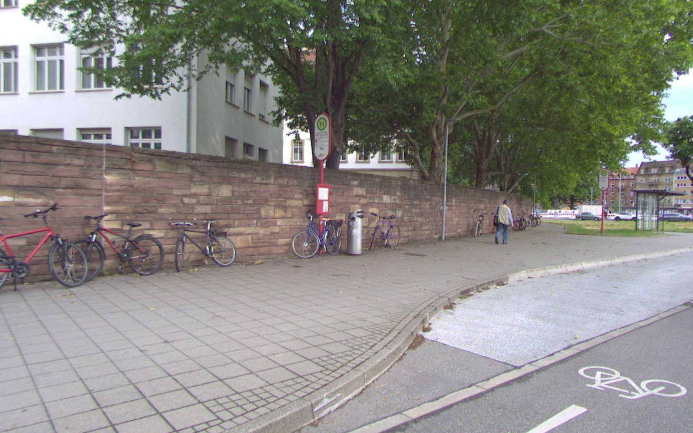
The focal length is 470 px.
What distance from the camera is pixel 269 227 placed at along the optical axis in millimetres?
11225

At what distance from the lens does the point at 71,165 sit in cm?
777

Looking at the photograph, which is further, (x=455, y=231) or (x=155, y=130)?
(x=155, y=130)

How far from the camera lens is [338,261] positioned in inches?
435

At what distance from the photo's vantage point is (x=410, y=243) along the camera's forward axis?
16.1m

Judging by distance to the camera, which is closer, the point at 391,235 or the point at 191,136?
the point at 391,235

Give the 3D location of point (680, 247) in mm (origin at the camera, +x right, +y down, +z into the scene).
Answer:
(13058, 1160, 18754)

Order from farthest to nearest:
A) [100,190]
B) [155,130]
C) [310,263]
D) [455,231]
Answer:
[155,130]
[455,231]
[310,263]
[100,190]

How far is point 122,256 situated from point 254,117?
56.3 feet

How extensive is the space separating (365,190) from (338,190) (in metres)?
1.33

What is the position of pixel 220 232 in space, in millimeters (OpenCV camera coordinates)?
(-2660, 315, 9884)

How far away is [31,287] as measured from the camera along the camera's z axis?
6964 mm

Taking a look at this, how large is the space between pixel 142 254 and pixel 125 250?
0.29 metres

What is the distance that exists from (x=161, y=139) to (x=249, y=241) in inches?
399

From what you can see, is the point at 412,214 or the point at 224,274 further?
the point at 412,214

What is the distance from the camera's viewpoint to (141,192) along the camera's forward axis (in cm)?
869

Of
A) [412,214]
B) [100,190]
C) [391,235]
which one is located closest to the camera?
[100,190]

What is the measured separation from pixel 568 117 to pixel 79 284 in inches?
982

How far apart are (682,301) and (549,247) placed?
7.68m

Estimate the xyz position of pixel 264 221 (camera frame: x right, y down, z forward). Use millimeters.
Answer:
(-1950, 116, 11105)

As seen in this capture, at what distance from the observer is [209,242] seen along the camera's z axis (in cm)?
941

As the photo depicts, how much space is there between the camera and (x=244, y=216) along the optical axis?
34.9 ft

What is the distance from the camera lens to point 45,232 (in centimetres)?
722
